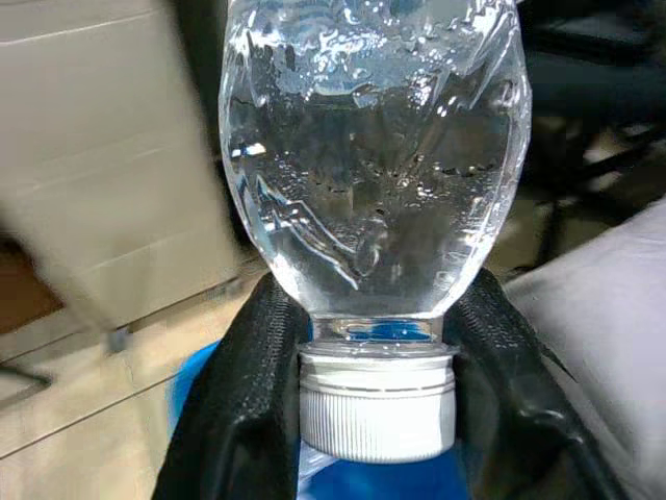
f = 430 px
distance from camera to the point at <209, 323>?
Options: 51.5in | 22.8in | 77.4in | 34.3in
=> 34.3in
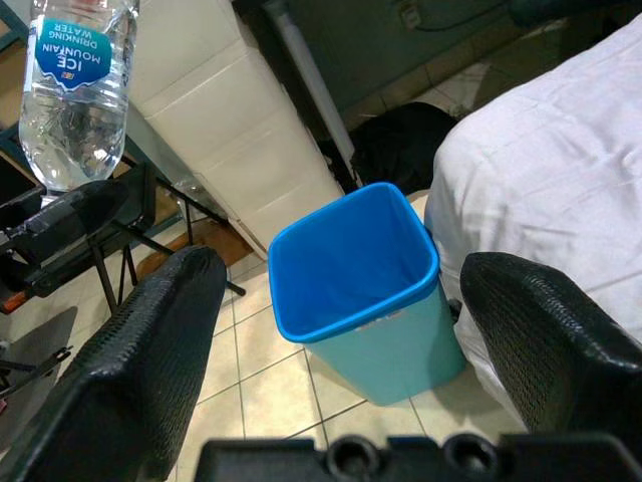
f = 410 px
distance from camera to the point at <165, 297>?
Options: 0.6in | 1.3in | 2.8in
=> 2.8in
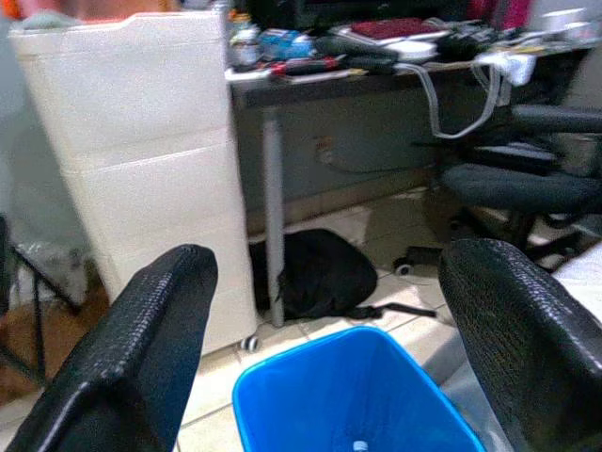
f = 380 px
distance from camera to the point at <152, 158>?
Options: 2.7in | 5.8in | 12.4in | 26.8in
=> 26.8in
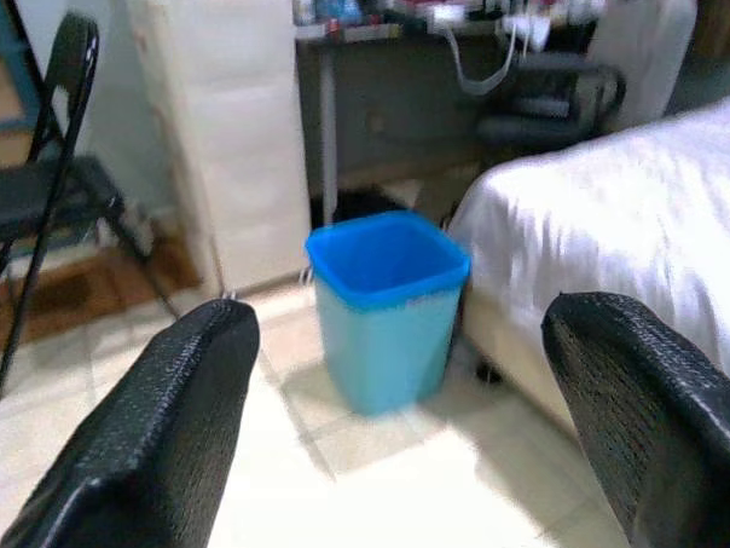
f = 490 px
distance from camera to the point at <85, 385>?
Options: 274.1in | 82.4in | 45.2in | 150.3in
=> 45.2in
